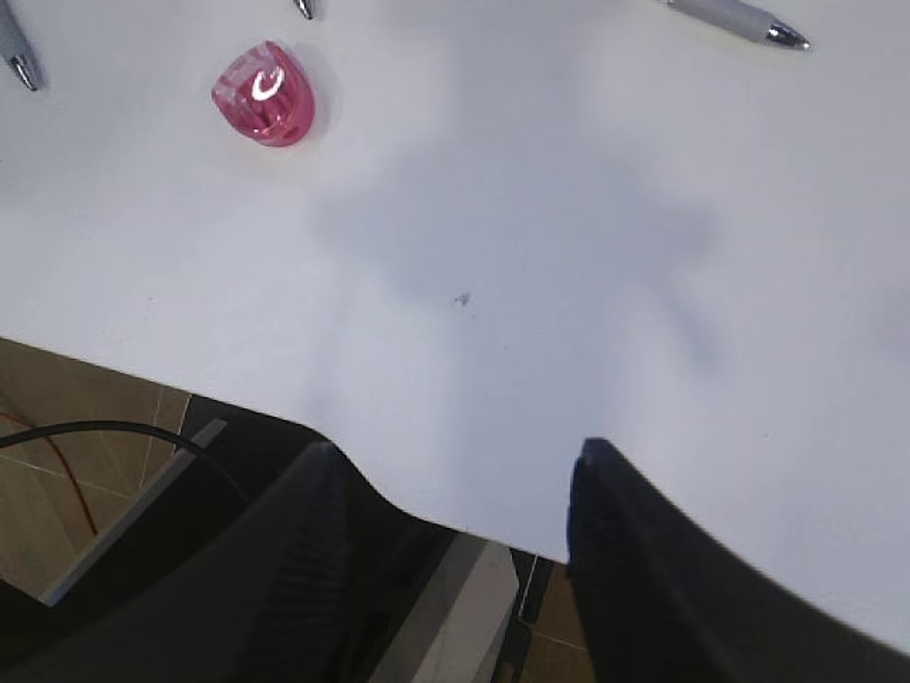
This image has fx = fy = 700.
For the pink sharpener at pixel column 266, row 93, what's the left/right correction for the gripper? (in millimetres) 74 mm to the left
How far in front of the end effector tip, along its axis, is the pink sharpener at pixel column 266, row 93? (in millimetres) roughly 210 mm
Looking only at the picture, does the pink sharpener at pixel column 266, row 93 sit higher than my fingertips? yes
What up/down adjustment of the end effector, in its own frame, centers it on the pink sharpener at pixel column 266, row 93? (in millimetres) 36 mm up
